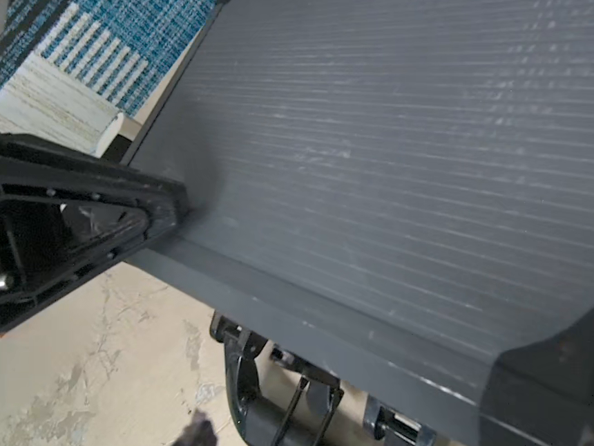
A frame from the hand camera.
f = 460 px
(1) Is point (488, 72) farther from the camera than point (72, 192), or is it the other way around?
1. point (72, 192) 2. point (488, 72)
Solution: 1
(2) What distance is point (175, 381) from the camera at?
1. 10.5 cm 2. 36.8 cm 3. 5.6 cm 4. 19.7 cm
Solution: 2
(3) If I'm looking through this camera, how far away is point (505, 429)?
1. 5.6 cm 2. 1.4 cm 3. 2.8 cm 4. 11.1 cm
Solution: 4
(4) Range to point (136, 226)?
1. 42.0 cm 2. 23.5 cm
Solution: 2
(5) Less than 50 cm between the lens and point (332, 5)?
1. No 2. Yes
Solution: 2
(6) Depth to point (184, 119), please.
1. 29.2 cm 2. 61.9 cm
Solution: 1
(7) Next, the distance between point (505, 429) and point (332, 5).
1. 12.0 cm 2. 20.6 cm 3. 35.4 cm
Solution: 2
(8) If you measured straight from point (136, 226) to point (175, 381) with a ruler, what would you get?
1. 3.5 cm 2. 10.0 cm 3. 5.9 cm 4. 16.9 cm
Solution: 4
